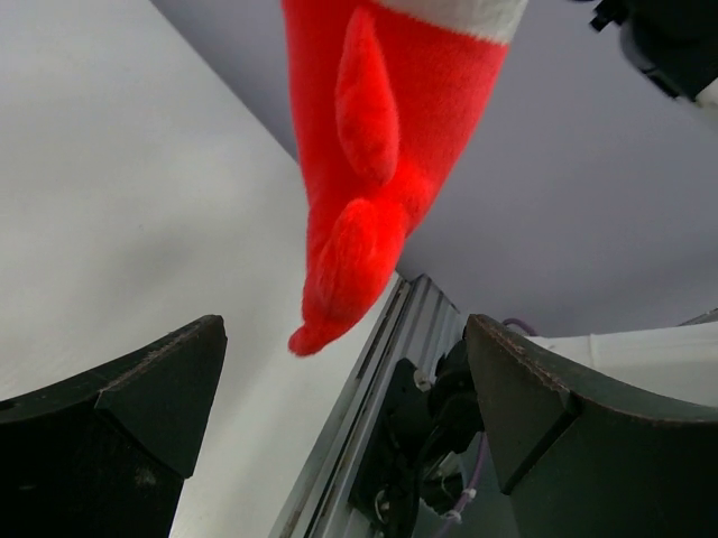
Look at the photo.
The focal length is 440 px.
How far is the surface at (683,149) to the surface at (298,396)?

approximately 51.5 cm

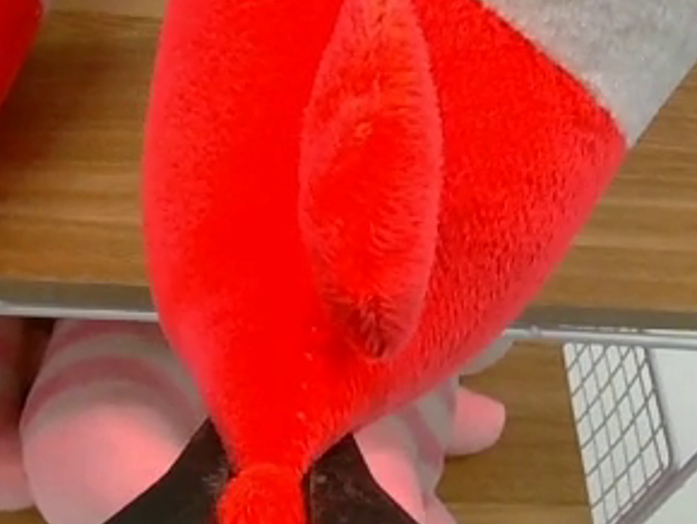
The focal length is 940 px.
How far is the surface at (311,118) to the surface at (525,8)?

approximately 3.1 cm

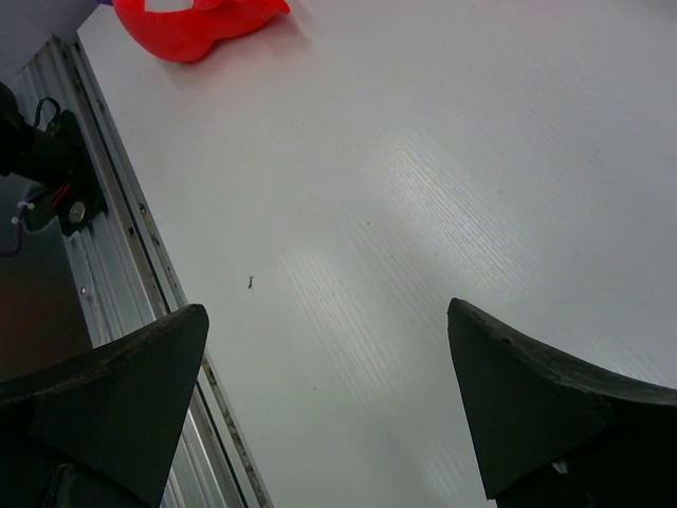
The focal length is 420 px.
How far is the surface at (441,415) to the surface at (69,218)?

approximately 50.0 cm

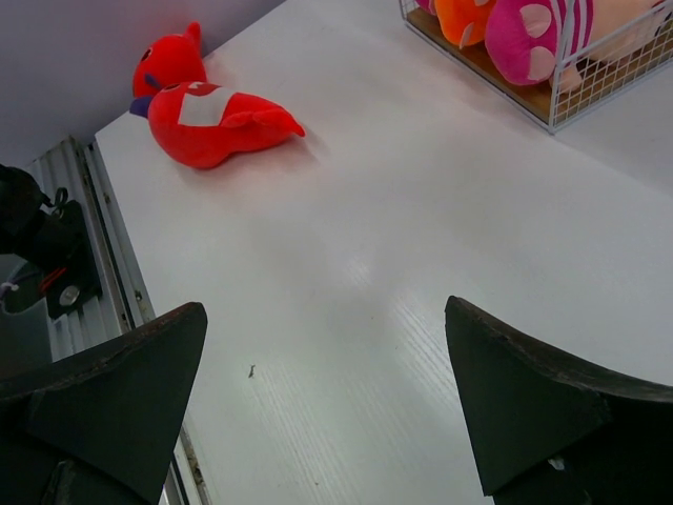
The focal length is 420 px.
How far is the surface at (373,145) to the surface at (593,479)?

approximately 45.0 cm

